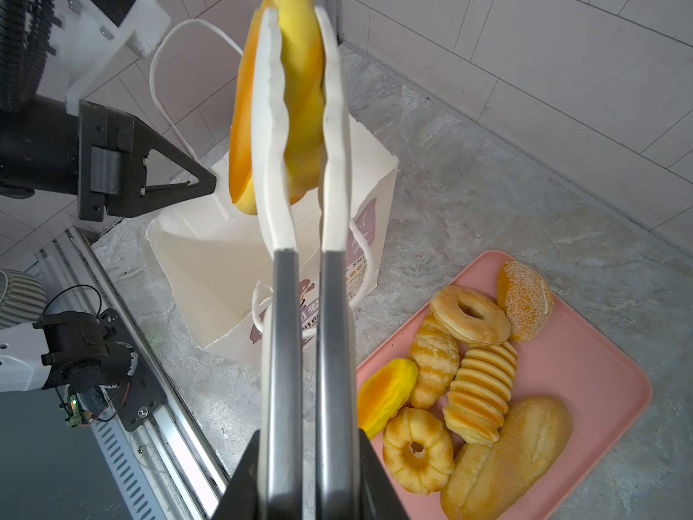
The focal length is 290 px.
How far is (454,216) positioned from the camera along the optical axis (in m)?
0.548

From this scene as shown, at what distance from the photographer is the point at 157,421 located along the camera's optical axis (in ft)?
1.343

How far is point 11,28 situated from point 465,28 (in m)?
0.623

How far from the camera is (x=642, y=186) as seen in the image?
52.8 cm

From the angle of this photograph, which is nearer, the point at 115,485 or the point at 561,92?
the point at 115,485

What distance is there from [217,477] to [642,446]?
0.572m

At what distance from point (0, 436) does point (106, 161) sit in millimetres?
581

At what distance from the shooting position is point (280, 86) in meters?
0.095

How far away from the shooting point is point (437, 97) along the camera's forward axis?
665 mm

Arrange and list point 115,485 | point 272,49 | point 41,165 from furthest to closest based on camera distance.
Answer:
1. point 115,485
2. point 41,165
3. point 272,49

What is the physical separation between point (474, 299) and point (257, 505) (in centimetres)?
44.2

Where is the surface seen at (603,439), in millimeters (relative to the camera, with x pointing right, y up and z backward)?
(331, -220, -416)

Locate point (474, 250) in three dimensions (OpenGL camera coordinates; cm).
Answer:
(20.8, 1.1, -52.3)

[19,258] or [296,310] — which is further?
[19,258]

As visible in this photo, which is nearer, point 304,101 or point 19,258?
point 304,101

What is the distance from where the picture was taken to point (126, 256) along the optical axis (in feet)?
1.709

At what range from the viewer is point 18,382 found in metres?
0.277

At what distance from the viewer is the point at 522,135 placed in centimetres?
60.4

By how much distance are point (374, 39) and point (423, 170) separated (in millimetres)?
333

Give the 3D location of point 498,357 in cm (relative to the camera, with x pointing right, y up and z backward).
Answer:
(19.8, -12.4, -41.1)

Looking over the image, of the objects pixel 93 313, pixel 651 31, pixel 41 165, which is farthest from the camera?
pixel 93 313

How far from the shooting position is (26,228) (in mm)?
488

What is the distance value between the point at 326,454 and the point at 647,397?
55.3 cm
